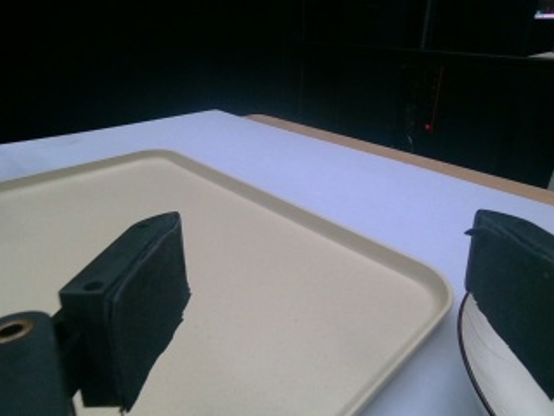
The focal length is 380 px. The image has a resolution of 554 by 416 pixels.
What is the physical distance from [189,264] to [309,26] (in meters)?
1.408

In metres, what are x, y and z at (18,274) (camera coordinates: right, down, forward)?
(-0.170, 0.044, 0.253)

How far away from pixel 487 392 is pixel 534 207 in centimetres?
26.2

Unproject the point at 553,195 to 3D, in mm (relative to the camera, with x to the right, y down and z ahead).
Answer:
(306, -14, 400)

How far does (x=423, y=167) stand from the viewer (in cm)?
47.4

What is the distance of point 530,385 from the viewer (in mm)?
166

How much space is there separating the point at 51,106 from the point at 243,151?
17.30 inches

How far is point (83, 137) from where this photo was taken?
1.779 feet

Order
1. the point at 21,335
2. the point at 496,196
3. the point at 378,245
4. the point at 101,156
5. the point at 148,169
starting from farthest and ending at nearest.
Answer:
the point at 101,156
the point at 148,169
the point at 496,196
the point at 378,245
the point at 21,335

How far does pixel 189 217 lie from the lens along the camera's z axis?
324 mm

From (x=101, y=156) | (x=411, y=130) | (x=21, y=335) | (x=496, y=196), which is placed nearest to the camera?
(x=21, y=335)

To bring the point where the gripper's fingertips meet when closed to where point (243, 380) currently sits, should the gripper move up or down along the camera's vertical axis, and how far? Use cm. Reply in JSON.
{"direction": "down", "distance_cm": 7.3}

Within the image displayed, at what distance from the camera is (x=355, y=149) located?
0.497 meters

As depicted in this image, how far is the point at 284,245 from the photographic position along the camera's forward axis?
283mm

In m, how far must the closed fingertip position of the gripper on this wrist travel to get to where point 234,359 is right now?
0.108

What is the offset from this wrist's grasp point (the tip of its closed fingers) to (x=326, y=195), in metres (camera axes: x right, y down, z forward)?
(0.035, -0.021, 0.259)

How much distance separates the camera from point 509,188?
422mm

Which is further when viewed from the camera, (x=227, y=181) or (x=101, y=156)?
(x=101, y=156)

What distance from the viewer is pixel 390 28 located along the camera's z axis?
54.08 inches

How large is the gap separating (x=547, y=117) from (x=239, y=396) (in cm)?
163.4

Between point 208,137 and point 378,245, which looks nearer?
point 378,245

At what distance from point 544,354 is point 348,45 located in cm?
136.0

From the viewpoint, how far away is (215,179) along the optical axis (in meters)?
0.388

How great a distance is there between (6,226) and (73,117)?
49.1cm

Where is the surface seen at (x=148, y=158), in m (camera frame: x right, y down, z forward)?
(-0.151, -0.058, 0.450)

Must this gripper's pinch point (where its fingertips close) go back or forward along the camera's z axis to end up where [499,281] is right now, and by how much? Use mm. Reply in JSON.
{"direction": "back", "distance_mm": 29}

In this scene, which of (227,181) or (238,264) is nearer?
(238,264)
